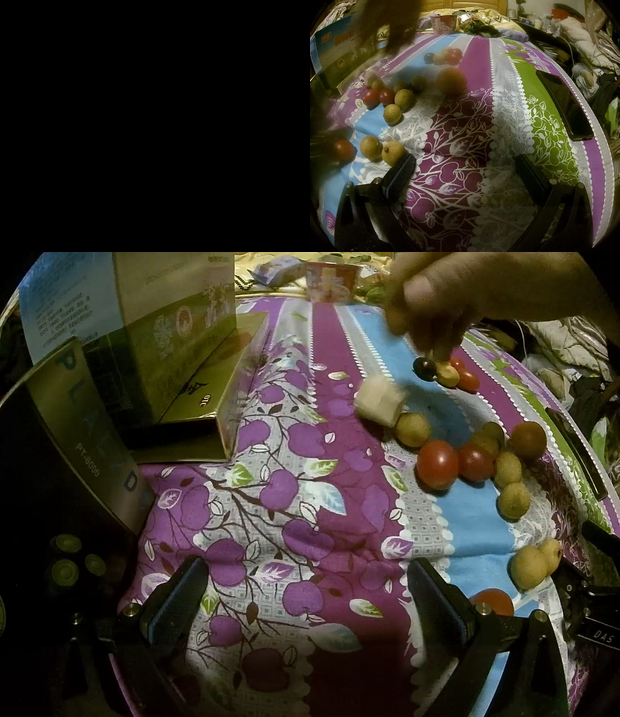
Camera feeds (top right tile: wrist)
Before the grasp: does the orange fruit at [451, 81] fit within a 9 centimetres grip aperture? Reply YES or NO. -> YES
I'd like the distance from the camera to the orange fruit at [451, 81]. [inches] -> 5.4 inches
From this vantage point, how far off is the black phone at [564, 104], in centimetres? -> 14.1 centimetres
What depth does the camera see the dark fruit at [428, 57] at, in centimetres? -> 23.1 centimetres
